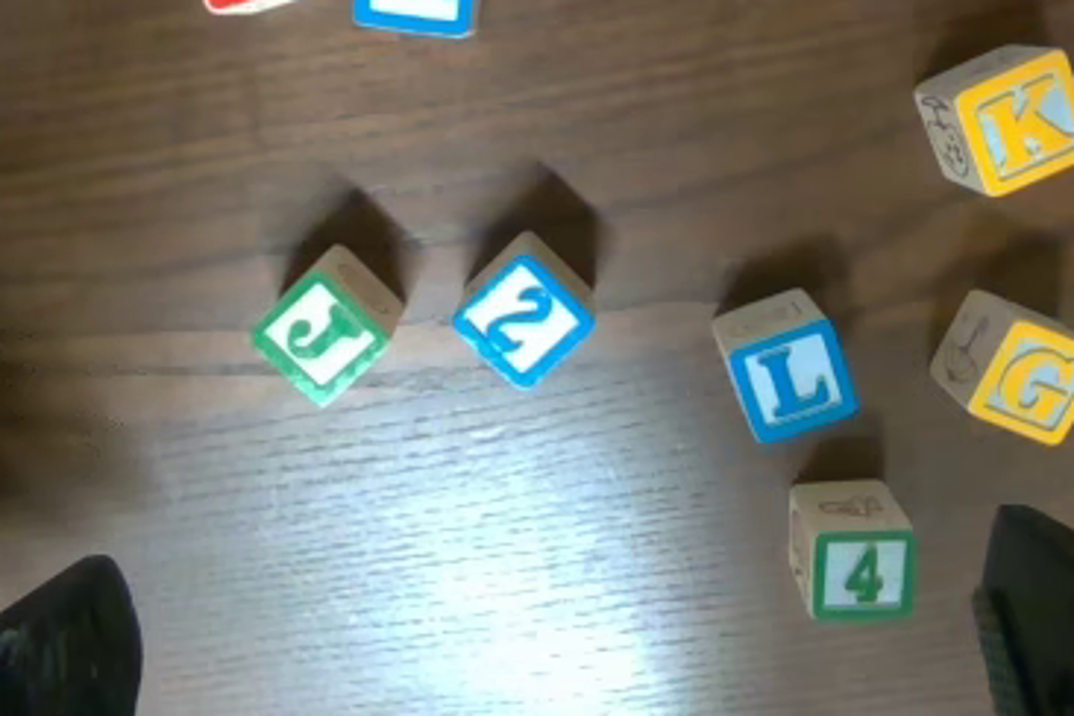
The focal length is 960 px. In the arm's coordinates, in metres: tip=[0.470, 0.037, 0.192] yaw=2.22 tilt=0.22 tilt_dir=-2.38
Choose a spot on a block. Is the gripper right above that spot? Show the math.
Block: pixel (1002, 107)
Going straight down, the gripper lands at: (546, 263)
Offset right in the image: about 0.117 m
Offset up in the image: about 0.044 m
Image right, in the arm's axes = (cos(yaw), sin(yaw)) = (cos(2.22), sin(2.22)) = (-0.605, 0.797)
Image up, in the arm's axes = (-sin(yaw), cos(yaw)) = (-0.797, -0.605)
Move = offset right * image right + offset up * image up = 0.117 * (-0.605, 0.797) + 0.044 * (-0.797, -0.605) = (-0.106, 0.067) m
New position = tip + move = (0.470, 0.037) + (-0.106, 0.067) = (0.364, 0.104) m
Length of the move = sqrt((-0.106)^2 + 0.067^2) = 0.125 m
Lined up (within 0.02 m)? 0.125 >= 0.02, so no
